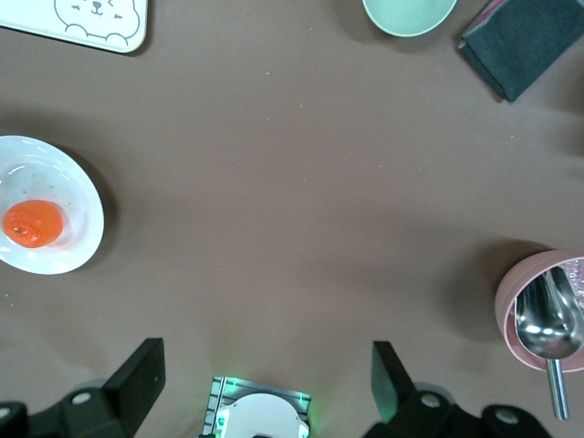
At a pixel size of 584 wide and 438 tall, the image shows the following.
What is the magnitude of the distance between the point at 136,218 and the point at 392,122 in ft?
1.430

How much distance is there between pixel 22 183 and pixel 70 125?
13.0 cm

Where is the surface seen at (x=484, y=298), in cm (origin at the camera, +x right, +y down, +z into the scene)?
(33.2, 13.7, 61.1)

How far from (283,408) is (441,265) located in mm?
399

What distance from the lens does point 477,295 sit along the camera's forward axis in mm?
609

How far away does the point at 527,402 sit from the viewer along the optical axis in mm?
681

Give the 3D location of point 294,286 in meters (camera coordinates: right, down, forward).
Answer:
(0.000, 0.114, 0.615)

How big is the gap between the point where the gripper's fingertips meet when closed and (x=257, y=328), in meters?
0.504

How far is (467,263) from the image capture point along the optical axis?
23.24 inches

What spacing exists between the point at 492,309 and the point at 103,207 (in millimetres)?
688

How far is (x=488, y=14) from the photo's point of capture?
0.457 m

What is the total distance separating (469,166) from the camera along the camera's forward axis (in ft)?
1.766

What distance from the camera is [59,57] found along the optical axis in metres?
0.505

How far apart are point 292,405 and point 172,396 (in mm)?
241

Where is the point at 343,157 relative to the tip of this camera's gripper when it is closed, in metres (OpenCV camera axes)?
(0.086, -0.156, 0.376)

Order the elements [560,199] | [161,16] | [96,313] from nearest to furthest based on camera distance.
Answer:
1. [161,16]
2. [560,199]
3. [96,313]

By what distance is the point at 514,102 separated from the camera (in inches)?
19.93

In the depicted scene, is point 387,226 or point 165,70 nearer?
point 165,70

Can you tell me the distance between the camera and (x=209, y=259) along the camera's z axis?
603 mm

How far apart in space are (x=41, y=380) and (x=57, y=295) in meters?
0.210

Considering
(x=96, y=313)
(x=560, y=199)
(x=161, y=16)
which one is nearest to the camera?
(x=161, y=16)

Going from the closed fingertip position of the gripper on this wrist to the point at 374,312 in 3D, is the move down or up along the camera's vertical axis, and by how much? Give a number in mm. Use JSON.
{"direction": "down", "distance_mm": 104}

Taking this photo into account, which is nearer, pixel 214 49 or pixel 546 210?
pixel 214 49

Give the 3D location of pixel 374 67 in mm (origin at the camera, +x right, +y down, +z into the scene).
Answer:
(114, -216, 498)

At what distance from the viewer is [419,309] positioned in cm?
62.2

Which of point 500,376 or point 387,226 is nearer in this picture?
point 387,226

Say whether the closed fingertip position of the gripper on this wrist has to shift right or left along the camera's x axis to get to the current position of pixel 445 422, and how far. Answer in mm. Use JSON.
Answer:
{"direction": "right", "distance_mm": 52}
